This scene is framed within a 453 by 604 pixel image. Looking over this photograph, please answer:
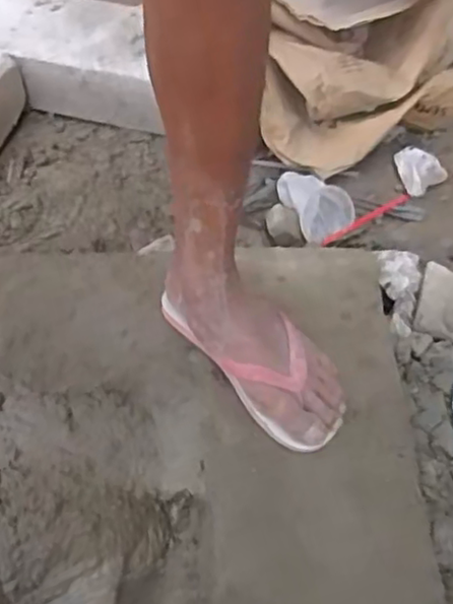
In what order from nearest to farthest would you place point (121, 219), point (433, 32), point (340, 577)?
1. point (340, 577)
2. point (121, 219)
3. point (433, 32)

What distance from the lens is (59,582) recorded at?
612 mm

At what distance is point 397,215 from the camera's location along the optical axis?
960 millimetres

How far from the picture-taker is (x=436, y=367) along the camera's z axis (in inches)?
30.54

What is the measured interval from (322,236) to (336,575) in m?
0.491

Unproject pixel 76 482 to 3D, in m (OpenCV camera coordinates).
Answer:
(-0.143, 0.174, 0.650)

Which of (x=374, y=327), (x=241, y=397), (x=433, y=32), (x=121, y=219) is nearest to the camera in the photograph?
(x=241, y=397)

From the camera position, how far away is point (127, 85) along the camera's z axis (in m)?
1.027

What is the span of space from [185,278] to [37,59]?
570 mm

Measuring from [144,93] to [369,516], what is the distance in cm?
70.5

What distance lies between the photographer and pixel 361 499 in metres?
0.623

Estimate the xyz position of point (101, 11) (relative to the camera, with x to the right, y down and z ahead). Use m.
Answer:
(-0.202, -0.469, 1.099)

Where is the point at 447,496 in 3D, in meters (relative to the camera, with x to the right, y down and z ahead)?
(0.228, 0.201, 0.687)

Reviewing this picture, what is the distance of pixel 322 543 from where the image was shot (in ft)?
1.959

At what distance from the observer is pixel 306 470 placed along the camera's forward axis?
0.641m

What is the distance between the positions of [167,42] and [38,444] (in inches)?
15.55

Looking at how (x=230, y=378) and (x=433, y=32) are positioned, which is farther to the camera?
(x=433, y=32)

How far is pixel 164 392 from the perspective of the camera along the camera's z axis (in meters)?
0.686

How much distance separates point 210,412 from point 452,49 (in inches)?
29.02

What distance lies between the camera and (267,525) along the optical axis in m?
0.607

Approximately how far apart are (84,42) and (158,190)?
28.2cm

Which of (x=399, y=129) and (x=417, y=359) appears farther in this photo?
(x=399, y=129)
